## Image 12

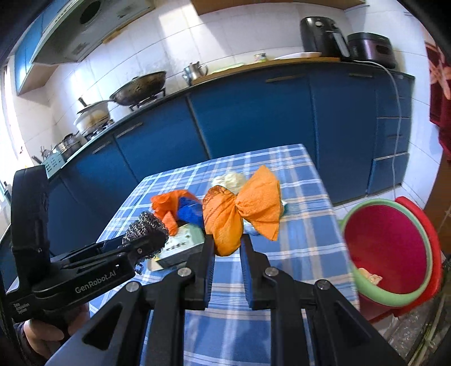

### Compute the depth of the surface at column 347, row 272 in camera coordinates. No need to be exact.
6 inches

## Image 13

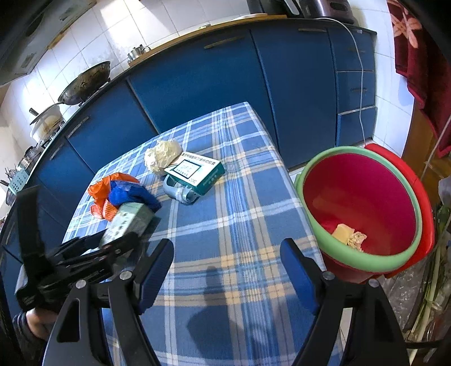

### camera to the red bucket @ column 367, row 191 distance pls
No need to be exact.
11 inches

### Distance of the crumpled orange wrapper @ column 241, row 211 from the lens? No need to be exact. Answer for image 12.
5 inches

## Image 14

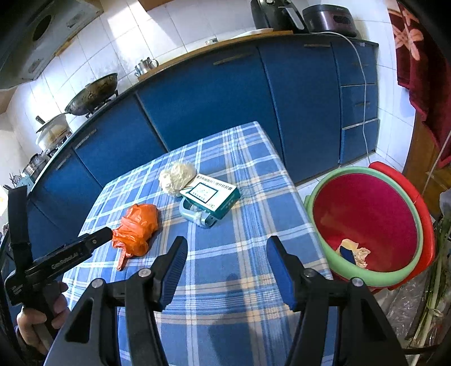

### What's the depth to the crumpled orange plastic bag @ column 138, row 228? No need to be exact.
9 inches

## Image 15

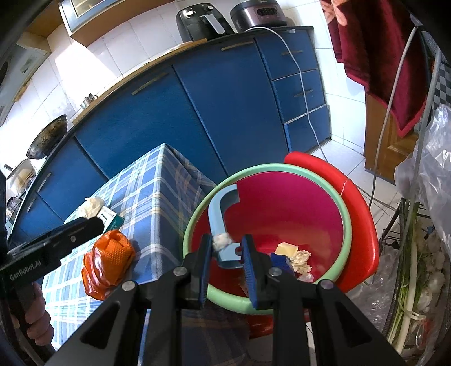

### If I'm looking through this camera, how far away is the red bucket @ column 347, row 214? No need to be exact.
7 inches

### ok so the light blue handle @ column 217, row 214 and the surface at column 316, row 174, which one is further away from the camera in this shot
The surface at column 316, row 174

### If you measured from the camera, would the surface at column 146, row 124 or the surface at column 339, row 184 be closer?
The surface at column 339, row 184

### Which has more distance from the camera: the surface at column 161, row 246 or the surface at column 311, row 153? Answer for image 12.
The surface at column 311, row 153

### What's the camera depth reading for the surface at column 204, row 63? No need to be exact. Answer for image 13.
18 inches

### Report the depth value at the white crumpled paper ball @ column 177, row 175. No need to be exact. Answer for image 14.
11 inches

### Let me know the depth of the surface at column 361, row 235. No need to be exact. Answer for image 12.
13 inches

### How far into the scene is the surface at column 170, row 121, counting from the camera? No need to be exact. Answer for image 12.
24 inches

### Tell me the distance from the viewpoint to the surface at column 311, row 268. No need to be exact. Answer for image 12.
7 inches

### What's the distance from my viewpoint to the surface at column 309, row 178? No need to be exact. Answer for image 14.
36 inches

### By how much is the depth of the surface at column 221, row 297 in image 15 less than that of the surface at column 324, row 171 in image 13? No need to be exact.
6 inches

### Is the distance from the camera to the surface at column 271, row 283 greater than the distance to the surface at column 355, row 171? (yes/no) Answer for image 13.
No

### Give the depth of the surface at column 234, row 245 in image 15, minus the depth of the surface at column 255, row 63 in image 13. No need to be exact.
-15 inches

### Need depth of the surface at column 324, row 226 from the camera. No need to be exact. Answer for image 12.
9 inches

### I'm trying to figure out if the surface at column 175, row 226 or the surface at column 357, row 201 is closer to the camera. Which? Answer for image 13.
The surface at column 175, row 226

